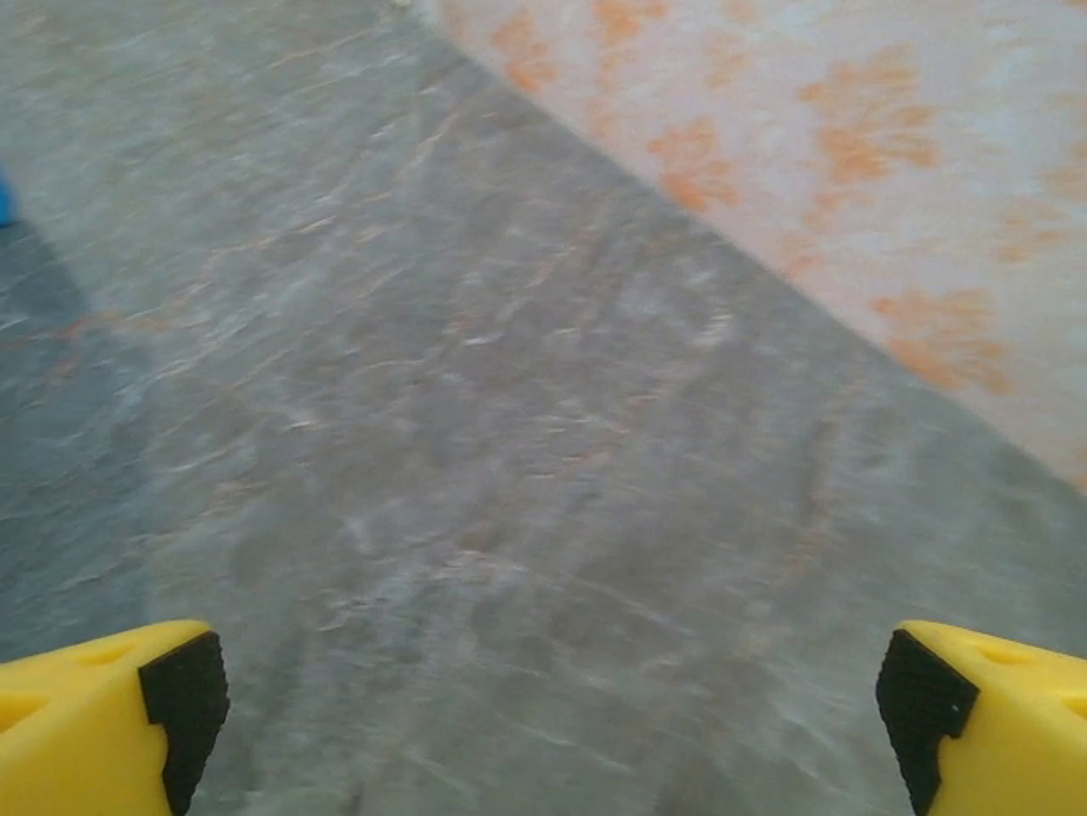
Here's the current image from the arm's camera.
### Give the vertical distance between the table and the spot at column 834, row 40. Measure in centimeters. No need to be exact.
roughly 5 cm

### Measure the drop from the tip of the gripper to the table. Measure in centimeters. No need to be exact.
roughly 7 cm

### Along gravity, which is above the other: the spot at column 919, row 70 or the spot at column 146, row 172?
the spot at column 919, row 70

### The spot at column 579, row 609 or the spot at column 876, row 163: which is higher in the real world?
the spot at column 876, row 163

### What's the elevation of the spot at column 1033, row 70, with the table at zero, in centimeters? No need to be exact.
roughly 7 cm

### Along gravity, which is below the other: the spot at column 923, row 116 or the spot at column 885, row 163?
the spot at column 885, row 163

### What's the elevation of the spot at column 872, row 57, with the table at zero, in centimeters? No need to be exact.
roughly 6 cm

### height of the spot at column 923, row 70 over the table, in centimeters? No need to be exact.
roughly 6 cm

